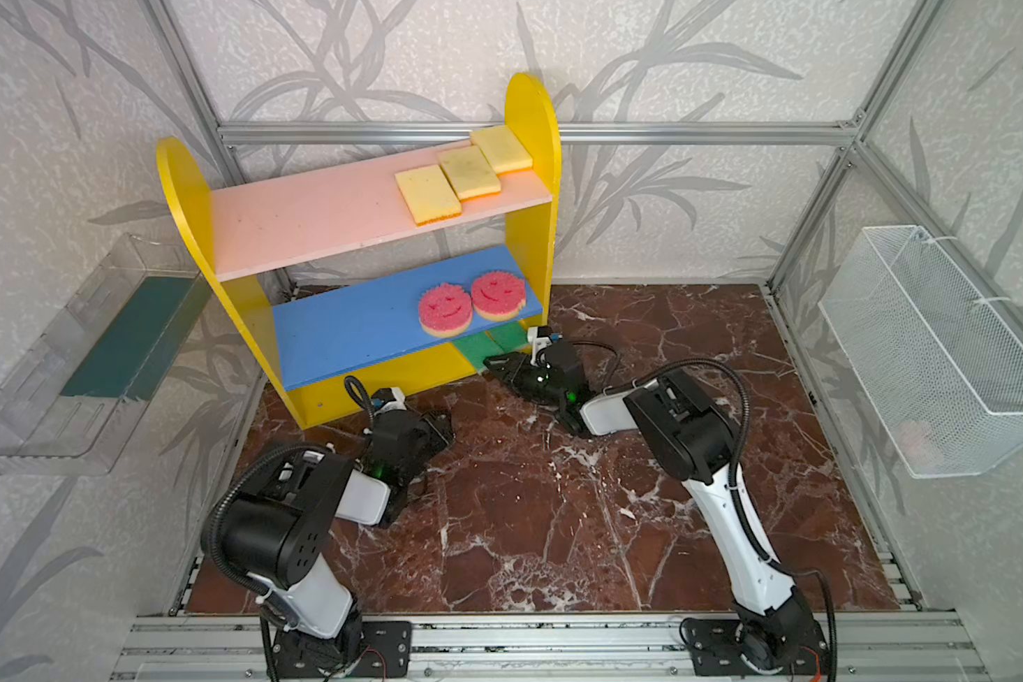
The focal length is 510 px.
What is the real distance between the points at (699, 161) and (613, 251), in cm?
27.3
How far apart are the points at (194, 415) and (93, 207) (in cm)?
39.1
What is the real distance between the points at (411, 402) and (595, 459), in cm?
37.5
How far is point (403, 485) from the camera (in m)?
0.754
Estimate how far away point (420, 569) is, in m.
0.827
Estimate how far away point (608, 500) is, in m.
0.900
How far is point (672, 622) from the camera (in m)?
0.793
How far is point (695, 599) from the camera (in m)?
0.804
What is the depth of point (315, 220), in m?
0.755
